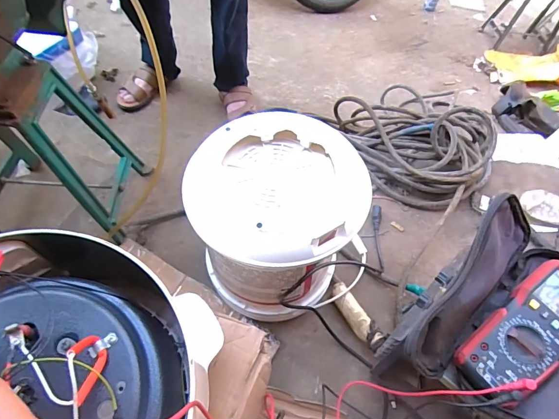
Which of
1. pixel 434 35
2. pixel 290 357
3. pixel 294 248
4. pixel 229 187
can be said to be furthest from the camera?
pixel 434 35

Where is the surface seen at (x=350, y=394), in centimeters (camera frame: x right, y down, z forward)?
(12.3, 32.3, 64.4)

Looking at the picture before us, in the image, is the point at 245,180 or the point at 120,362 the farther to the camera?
the point at 245,180

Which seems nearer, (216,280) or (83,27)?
(216,280)

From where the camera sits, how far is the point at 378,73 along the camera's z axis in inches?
58.42

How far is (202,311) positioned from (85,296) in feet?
0.47

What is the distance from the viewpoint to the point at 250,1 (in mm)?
1689

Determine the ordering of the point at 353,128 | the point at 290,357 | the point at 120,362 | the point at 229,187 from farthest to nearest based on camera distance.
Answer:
the point at 353,128 → the point at 290,357 → the point at 229,187 → the point at 120,362

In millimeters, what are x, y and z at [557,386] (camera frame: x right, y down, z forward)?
(323, 206, 432)

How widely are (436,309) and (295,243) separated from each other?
0.17 meters

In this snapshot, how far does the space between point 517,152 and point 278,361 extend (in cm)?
95.0

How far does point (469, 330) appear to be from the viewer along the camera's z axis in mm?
475

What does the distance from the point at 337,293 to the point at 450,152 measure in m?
0.46

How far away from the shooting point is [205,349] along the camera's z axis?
0.42 metres

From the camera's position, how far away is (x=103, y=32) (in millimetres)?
1413

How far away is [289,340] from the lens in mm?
682

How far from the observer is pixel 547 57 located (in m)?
1.69

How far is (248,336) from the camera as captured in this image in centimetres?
51.0

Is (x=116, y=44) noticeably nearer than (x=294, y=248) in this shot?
No

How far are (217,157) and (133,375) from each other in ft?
1.04

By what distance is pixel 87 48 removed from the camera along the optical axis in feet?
3.66

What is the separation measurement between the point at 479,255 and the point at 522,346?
0.12 meters

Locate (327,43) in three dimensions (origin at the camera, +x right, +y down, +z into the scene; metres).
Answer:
(0.207, -0.720, 1.604)
